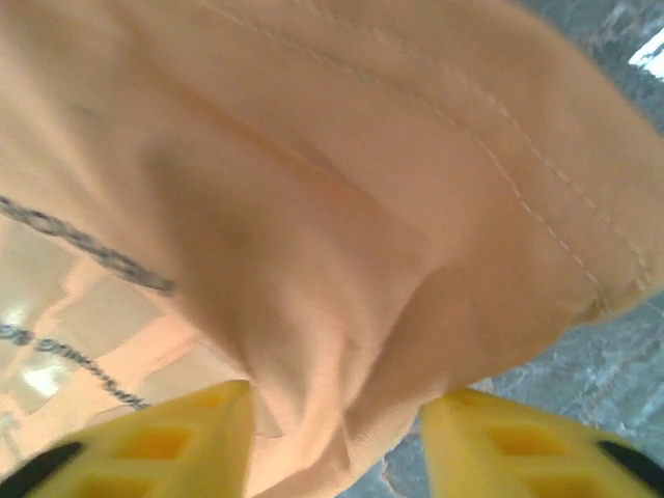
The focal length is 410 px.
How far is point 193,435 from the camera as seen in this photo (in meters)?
0.067

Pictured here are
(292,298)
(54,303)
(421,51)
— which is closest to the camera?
(421,51)

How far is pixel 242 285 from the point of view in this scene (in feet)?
0.311

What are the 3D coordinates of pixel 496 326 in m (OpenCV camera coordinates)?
(0.034, 0.017, 0.085)

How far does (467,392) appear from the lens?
8.2cm

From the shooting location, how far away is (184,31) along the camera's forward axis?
7.0 centimetres

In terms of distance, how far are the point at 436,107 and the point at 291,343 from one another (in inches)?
2.47

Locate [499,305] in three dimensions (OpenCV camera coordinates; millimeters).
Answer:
(33, 12, 83)

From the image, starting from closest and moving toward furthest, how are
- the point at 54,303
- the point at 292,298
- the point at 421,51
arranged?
1. the point at 421,51
2. the point at 292,298
3. the point at 54,303

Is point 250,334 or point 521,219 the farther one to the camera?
point 250,334

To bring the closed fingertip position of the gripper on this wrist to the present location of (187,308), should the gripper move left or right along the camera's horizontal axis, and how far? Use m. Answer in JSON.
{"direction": "left", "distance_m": 0.037}

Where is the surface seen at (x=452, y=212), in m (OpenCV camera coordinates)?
(0.022, -0.006, 0.078)

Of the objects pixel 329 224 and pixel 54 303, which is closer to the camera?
pixel 329 224

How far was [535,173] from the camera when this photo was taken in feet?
0.237

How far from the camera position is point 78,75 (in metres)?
0.078

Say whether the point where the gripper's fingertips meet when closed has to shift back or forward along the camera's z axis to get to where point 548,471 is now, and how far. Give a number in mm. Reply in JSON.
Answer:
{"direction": "back", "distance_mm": 36}

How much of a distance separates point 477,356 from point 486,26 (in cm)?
6.4

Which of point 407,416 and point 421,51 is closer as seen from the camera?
point 421,51

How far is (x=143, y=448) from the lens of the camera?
0.071m

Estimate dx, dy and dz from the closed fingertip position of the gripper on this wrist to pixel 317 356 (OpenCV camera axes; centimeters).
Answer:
(-0.5, -0.8, 0.5)

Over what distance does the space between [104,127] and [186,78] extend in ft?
0.073

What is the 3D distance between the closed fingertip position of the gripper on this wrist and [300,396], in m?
0.016

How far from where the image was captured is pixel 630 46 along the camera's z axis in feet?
0.199

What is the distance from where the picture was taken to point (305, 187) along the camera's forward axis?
8.1cm

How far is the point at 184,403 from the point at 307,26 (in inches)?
2.82

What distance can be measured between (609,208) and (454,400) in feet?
0.150

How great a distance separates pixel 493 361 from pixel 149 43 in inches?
3.73
